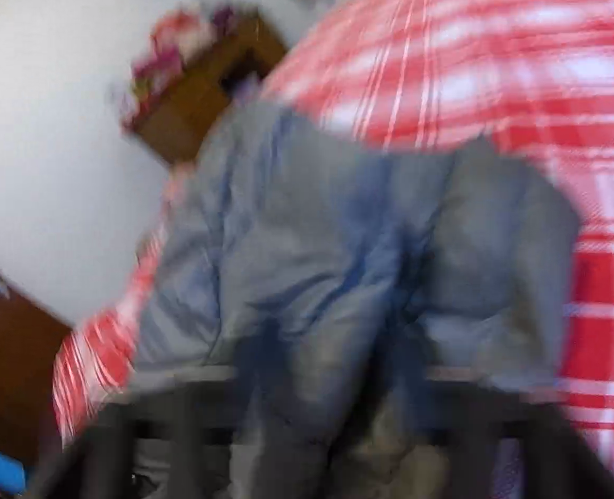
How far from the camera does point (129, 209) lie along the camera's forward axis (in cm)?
189.7

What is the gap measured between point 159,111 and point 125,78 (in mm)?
646

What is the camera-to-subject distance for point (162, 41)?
185.5 cm

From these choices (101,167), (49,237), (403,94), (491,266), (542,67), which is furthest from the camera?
(101,167)

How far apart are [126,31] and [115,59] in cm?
27.5

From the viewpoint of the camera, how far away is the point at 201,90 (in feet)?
5.398

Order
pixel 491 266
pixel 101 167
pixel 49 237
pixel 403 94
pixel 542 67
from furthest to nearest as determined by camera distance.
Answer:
1. pixel 101 167
2. pixel 49 237
3. pixel 403 94
4. pixel 542 67
5. pixel 491 266

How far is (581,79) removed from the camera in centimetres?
20.3

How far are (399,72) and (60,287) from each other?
6.782 feet

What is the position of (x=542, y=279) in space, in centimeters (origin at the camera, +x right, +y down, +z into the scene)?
(9.7, 1.4, 10.8)

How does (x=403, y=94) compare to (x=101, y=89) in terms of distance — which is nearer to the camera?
(x=403, y=94)

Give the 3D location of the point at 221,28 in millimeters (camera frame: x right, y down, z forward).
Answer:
(-626, -1530, 1810)

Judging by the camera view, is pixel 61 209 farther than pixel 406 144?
Yes

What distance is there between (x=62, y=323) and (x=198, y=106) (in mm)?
1467

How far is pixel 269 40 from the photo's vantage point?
2.041 metres

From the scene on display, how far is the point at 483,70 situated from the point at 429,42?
174mm

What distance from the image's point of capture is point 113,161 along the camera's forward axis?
179.0 cm

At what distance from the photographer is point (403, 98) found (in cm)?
37.4

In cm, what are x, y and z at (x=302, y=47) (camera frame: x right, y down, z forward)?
(-2.3, -66.4, 91.6)

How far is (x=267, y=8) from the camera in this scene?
1.927 m

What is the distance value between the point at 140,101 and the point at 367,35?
1624 millimetres

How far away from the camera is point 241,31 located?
185.1cm

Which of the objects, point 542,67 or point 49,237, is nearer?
point 542,67
